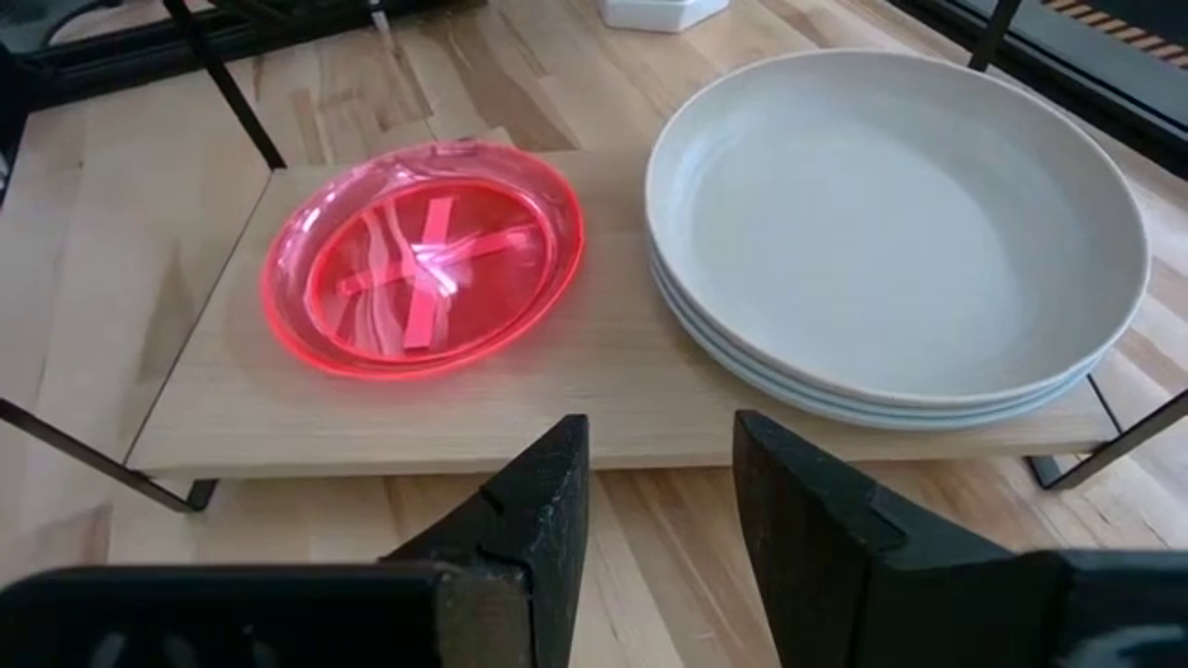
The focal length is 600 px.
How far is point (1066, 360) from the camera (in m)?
0.213
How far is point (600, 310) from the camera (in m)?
0.285
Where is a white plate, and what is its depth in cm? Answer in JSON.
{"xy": [897, 223], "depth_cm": 28.1}
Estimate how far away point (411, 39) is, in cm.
54.7
